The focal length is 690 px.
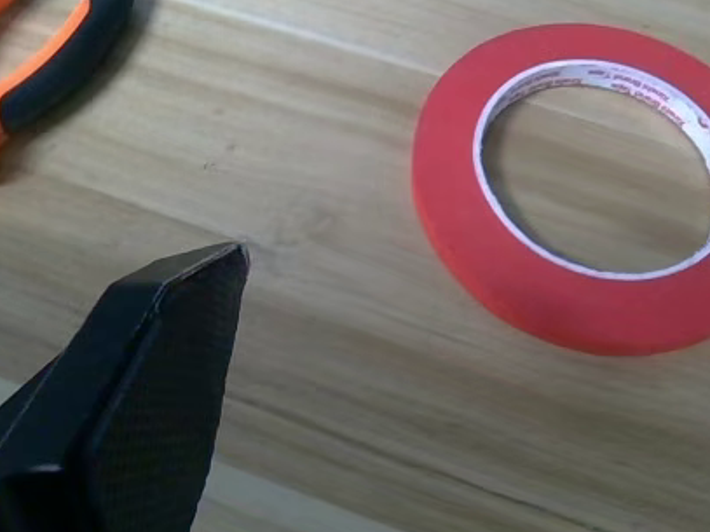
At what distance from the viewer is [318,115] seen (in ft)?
0.74

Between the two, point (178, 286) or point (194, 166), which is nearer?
point (178, 286)

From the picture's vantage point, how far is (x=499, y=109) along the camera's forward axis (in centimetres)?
21.8

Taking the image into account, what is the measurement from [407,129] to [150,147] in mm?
81

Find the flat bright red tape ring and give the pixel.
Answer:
(600, 185)

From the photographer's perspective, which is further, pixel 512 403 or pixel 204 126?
pixel 204 126

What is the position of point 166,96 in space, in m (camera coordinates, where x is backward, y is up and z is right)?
(-0.229, 0.056, -0.062)

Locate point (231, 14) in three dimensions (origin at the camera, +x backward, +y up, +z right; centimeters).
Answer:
(-24.5, 9.0, -4.4)

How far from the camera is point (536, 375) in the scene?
0.19 meters

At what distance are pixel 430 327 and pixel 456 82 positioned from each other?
80mm

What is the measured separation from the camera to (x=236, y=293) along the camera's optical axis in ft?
0.33

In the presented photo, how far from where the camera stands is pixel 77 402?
64 millimetres

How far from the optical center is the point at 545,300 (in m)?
0.18

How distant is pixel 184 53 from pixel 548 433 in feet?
0.56

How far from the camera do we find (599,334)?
0.596 ft

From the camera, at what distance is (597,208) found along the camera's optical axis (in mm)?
208

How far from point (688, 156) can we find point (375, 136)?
0.10 meters

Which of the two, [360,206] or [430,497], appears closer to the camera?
[430,497]
